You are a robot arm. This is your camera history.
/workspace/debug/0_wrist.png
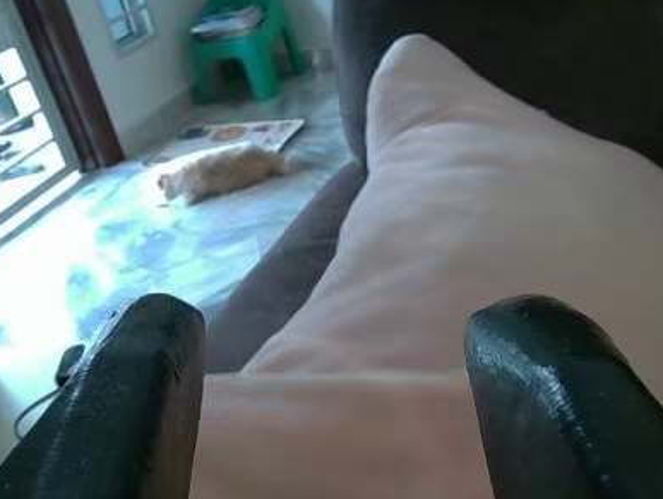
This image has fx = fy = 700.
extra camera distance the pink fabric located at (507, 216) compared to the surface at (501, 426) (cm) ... 18.6
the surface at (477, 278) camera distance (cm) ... 24.2
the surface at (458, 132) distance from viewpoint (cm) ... 37.1
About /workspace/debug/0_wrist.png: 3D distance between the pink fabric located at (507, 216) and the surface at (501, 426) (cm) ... 19.5
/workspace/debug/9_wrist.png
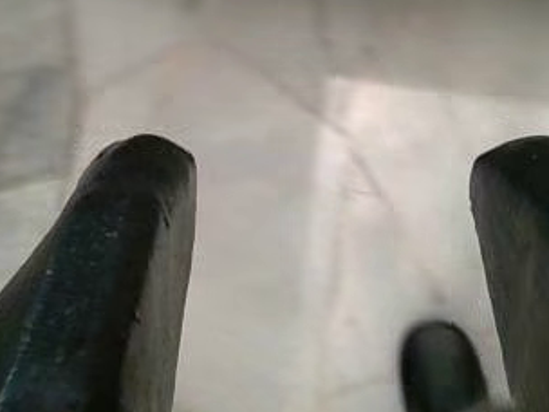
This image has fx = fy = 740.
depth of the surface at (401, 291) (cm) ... 65.0
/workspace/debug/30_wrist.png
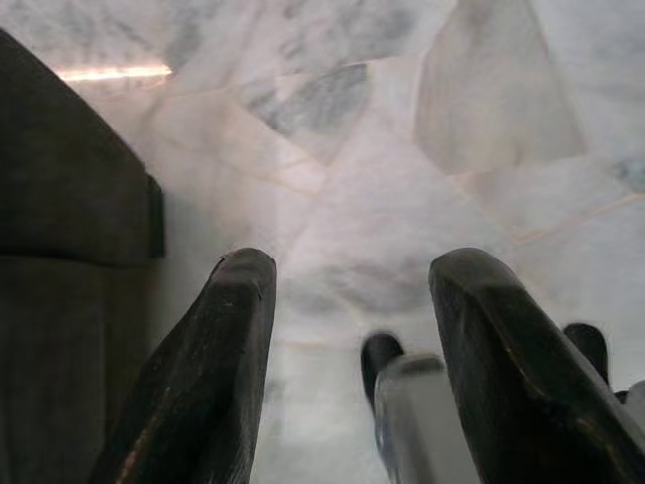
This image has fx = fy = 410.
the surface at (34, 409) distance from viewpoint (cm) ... 32.8
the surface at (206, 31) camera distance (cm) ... 74.7
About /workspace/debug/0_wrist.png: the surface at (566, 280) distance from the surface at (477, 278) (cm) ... 3.2
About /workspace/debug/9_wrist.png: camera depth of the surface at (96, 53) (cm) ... 75.1
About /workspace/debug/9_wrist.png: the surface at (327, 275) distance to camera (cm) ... 66.3
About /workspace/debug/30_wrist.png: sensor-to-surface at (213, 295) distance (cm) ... 7.2
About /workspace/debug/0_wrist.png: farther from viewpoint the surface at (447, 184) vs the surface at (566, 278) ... surface at (447, 184)
